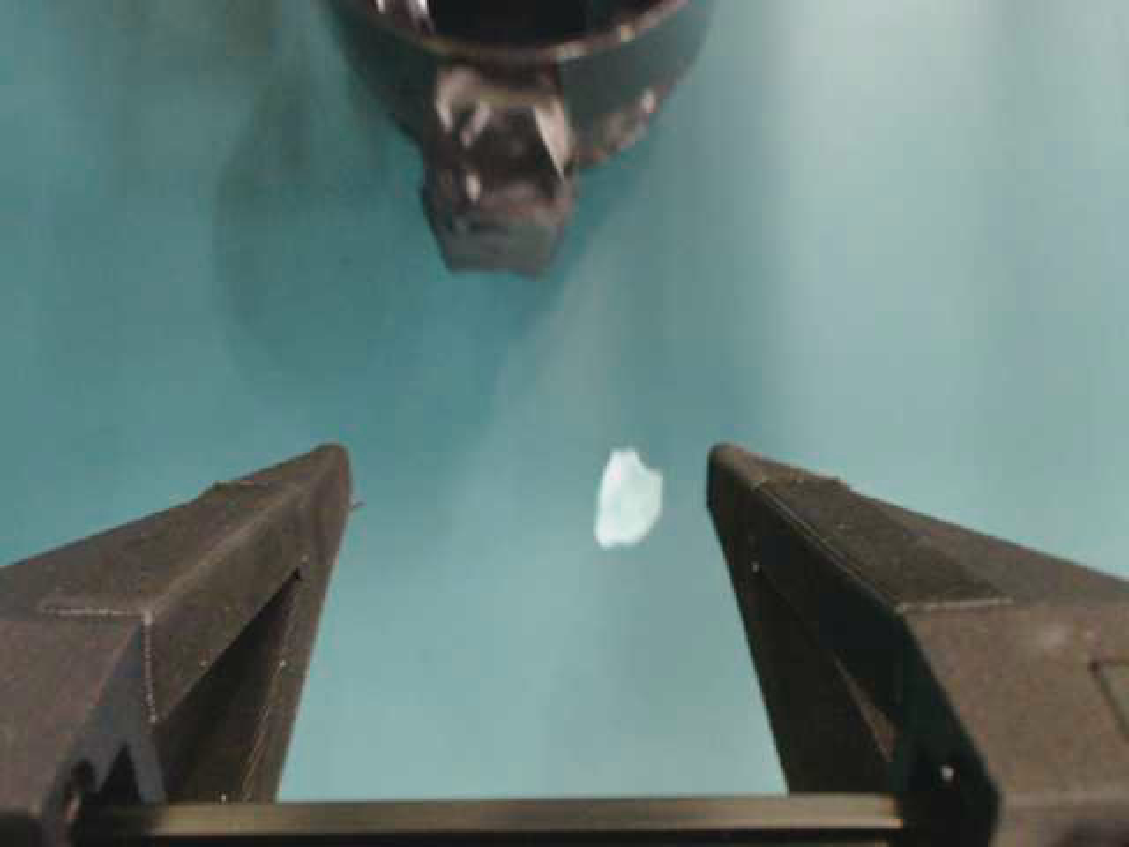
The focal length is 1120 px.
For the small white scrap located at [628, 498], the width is 1.2 centimeters.
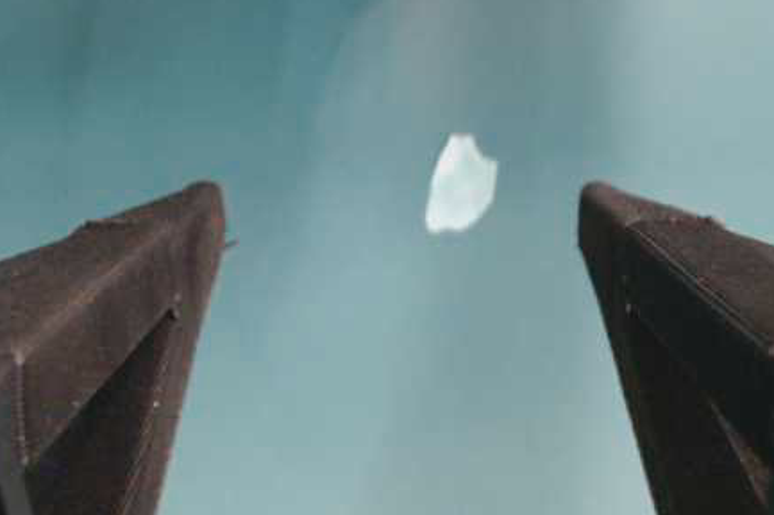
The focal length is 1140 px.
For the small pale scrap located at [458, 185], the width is 1.2 centimeters.
